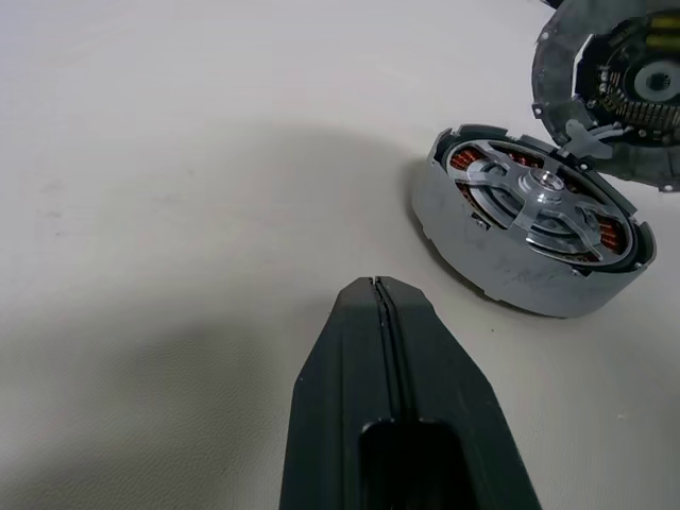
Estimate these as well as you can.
<question>does the motor housing at x=499, y=267 sit further than 9.7 cm away from the lens
(a) No (b) Yes</question>
<answer>b</answer>
<question>Tell me the distance between the lid at x=611, y=79 and the spoked rotor at x=543, y=201.
(a) 2.7 cm (b) 4.7 cm</question>
<answer>b</answer>
<question>Depth to the lid at x=611, y=79, please.
(a) 14.4 cm (b) 57.9 cm (c) 28.9 cm</question>
<answer>a</answer>
<question>how far between the spot at pixel x=613, y=138 and the motor housing at x=499, y=267
(a) 6.6 cm (b) 18.6 cm (c) 11.1 cm</question>
<answer>a</answer>
<question>depth from camera for the spoked rotor at x=543, y=201
(a) 7.3 cm (b) 15.8 cm (c) 3.4 cm (d) 34.1 cm</question>
<answer>b</answer>
<question>Estimate depth: the spot at pixel x=613, y=138.
(a) 7.7 cm (b) 15.3 cm (c) 1.9 cm (d) 3.9 cm</question>
<answer>b</answer>
